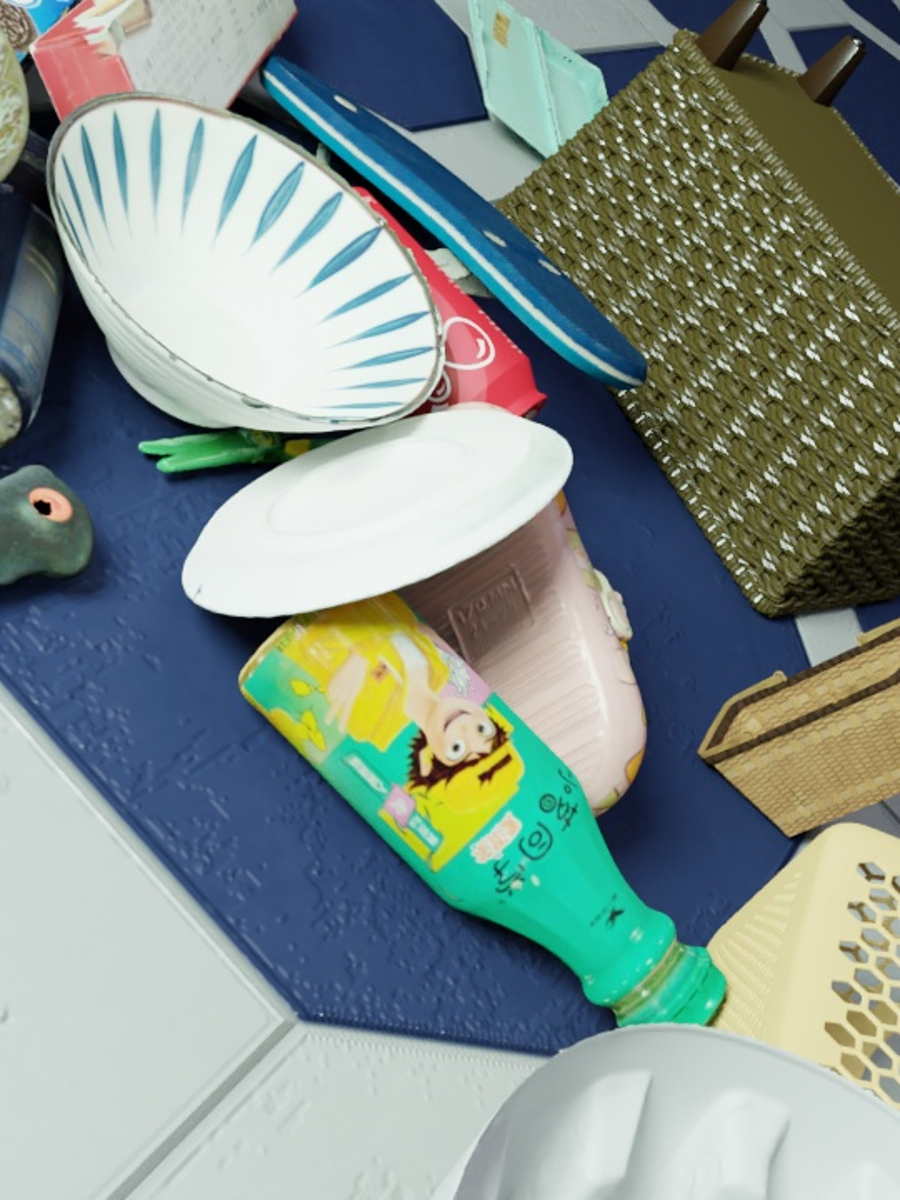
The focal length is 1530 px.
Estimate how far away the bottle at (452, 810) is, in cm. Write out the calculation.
Edges: (293, 617), (701, 1025)
Real span: about 21.5 cm
Span in pixels = sqrt((701 - 293)^2 + (1025 - 617)^2) = 577 px
Depth = focal length * real span / span in pixels = 1530 * 21.5 / 577 = 57.0 cm
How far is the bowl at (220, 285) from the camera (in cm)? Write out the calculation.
Edges: (71, 273), (422, 275)
Real span: about 14.6 cm
Span in pixels = sqrt((422 - 71)^2 + (275 - 273)^2) = 351 px
Depth = focal length * real span / span in pixels = 1530 * 14.6 / 351 = 63.6 cm
